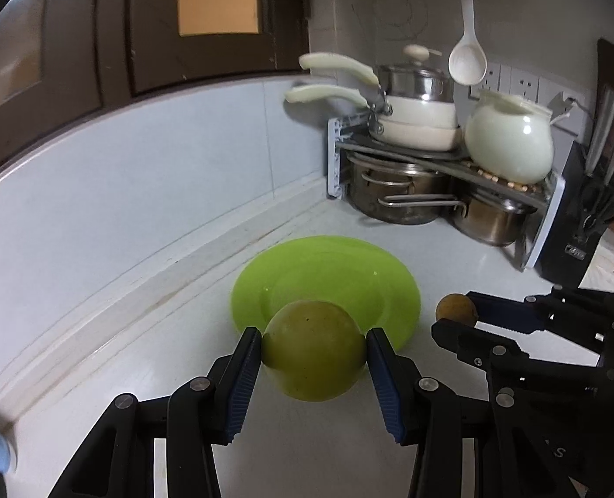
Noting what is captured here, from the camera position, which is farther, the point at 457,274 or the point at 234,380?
the point at 457,274

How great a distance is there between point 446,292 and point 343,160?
309 millimetres

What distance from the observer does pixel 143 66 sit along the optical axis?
24.7 centimetres

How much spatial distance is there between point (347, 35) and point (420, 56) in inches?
6.18

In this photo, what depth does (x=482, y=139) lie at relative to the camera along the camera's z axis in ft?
0.991

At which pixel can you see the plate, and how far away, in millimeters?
(325, 274), 355 millimeters

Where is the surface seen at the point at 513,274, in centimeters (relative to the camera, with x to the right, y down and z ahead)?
(33.1, 3.6, 33.6)

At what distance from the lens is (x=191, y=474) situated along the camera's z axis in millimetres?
38

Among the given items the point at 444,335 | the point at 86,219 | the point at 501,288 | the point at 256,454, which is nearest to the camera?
the point at 444,335

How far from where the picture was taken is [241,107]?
13.09 inches

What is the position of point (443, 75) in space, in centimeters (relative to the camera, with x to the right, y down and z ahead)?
(22.4, -29.6, 33.7)

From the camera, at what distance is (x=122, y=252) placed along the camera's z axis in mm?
276

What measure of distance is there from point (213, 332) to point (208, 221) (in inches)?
6.38

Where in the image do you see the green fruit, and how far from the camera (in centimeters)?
(314,354), 9.5 centimeters

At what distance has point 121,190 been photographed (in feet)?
0.822

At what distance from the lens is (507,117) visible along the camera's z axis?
256 millimetres

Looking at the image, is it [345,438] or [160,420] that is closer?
[160,420]

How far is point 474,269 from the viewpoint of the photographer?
35.4 centimetres

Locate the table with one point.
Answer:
(141, 340)

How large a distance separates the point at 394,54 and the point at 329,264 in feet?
1.442
